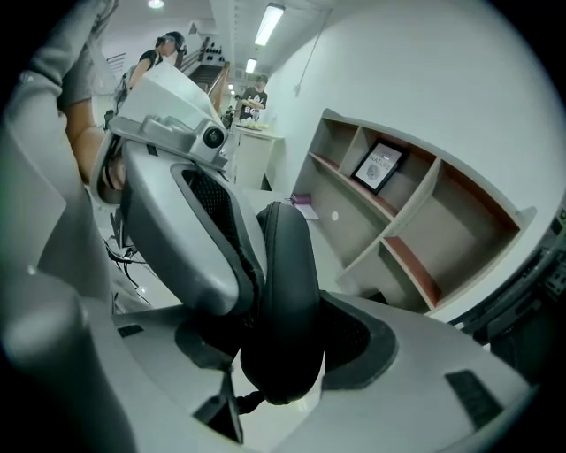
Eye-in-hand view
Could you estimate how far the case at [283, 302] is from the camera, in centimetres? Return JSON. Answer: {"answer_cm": 6.3}
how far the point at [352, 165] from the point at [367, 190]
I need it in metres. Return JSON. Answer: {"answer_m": 0.138}
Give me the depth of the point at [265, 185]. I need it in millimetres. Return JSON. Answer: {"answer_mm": 1884}
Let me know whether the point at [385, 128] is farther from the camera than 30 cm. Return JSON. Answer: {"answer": true}
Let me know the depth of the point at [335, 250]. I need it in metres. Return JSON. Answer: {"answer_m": 0.671}
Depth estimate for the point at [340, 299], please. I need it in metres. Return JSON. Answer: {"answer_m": 0.069}
